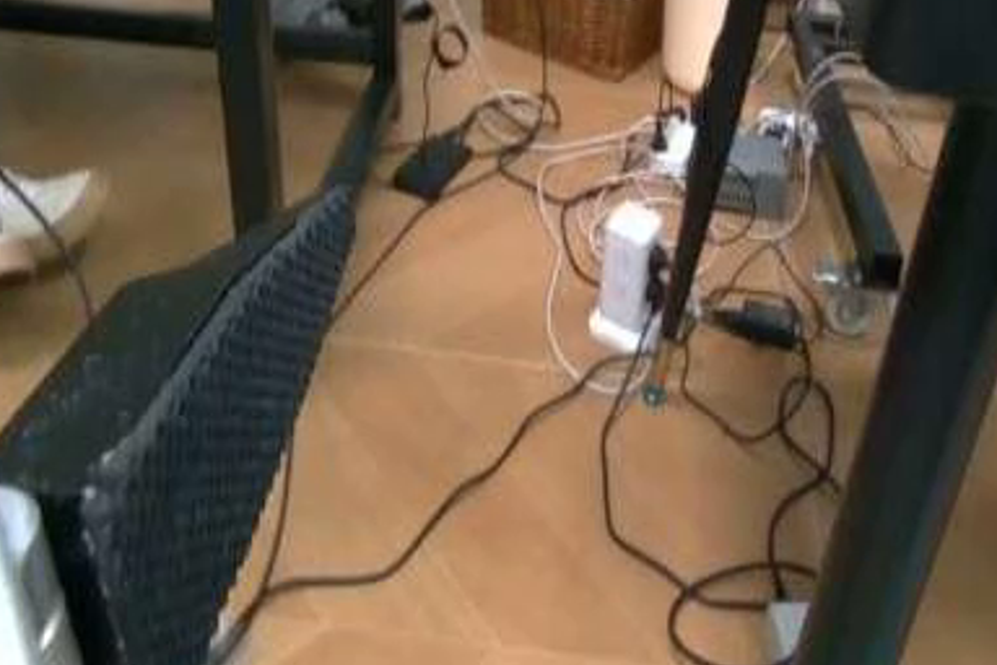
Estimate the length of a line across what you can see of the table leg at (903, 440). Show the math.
Real size ≈ 4.6 cm
Edges: (865, 429), (970, 460)
Size in the image = √((970 − 865)² + (460 − 429)²) = 109 px
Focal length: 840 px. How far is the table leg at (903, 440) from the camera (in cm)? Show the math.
Depth = focal length × real size / size in the image = 840 × 4.6 / 109 = 35.4 cm
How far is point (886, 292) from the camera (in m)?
1.345
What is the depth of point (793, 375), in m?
1.327
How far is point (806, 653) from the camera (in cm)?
40.6
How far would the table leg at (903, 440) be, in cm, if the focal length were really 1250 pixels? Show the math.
Depth = focal length × real size / size in the image = 1250 × 4.6 / 109 = 52.8 cm
